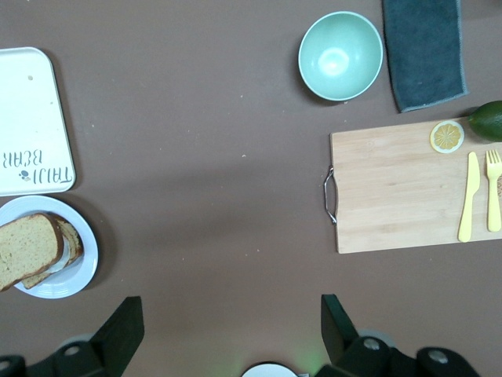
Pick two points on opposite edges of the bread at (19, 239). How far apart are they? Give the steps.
Actual span ≈ 11.0 cm
Edges: (11, 221), (36, 273)
Apparent span = √((36 - 11)² + (273 - 221)²) = 58 px
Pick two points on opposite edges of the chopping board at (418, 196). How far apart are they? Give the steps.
Actual span ≈ 23.6 cm
Edges: (412, 124), (423, 245)
Apparent span = √((423 - 412)² + (245 - 124)²) = 121 px
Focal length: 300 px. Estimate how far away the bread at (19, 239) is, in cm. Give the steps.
Distance from the camera = focal length × actual span / apparent span = 300 × 11.0 / 58 = 56.9 cm
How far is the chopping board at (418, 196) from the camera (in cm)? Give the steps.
Distance from the camera = focal length × actual span / apparent span = 300 × 23.6 / 121 = 58.5 cm
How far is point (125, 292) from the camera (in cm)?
64.9
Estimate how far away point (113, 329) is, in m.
0.118
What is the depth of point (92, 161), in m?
0.586
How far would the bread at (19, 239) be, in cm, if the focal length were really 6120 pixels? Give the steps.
Distance from the camera = focal length × actual span / apparent span = 6120 × 11.0 / 58 = 1160.7 cm
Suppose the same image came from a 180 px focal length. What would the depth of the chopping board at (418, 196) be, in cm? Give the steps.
Distance from the camera = focal length × actual span / apparent span = 180 × 23.6 / 121 = 35.1 cm
